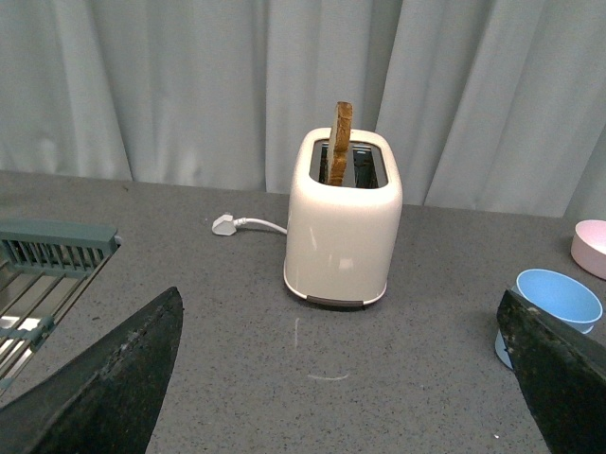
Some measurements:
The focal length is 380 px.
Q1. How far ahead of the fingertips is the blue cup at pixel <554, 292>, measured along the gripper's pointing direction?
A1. 0.252 meters.

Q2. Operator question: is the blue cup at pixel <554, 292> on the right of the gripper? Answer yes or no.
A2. Yes.

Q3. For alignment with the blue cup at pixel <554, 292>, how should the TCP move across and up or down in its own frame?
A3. Right 0.274 meters and down 0.203 meters.

